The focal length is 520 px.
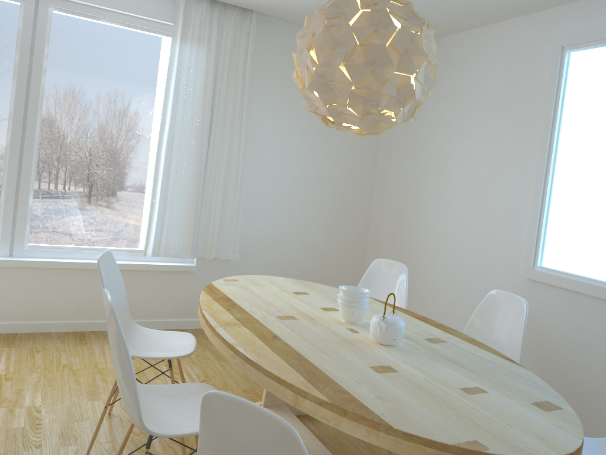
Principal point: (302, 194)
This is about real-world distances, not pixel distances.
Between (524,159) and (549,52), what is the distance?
72 cm

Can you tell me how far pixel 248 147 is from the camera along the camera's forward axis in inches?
178

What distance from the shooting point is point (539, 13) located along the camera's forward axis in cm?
360

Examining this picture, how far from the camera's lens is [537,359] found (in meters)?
3.36

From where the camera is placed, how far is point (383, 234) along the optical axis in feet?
16.2

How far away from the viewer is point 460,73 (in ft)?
13.9

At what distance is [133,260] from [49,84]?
1.48m

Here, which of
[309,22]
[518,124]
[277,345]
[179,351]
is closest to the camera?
[277,345]

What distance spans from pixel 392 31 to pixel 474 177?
2259 millimetres

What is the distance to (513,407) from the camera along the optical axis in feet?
5.51

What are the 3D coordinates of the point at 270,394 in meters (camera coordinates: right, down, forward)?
(-0.18, 1.10, 2.90)

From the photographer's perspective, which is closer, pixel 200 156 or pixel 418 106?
pixel 418 106

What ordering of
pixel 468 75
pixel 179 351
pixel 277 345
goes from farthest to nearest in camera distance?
pixel 468 75, pixel 179 351, pixel 277 345

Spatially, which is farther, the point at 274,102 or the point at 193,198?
the point at 274,102

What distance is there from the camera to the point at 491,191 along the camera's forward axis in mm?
3830

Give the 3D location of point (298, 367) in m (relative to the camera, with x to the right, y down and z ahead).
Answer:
(-0.02, 0.59, 1.80)

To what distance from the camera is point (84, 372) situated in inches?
130

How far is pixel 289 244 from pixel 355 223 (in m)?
0.73

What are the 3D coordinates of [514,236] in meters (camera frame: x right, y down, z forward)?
(1.46, 0.29, 3.61)

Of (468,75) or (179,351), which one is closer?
(179,351)

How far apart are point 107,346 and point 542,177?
3.23 meters

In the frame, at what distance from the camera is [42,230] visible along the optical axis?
3.94 meters

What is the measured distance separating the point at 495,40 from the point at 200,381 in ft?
10.5
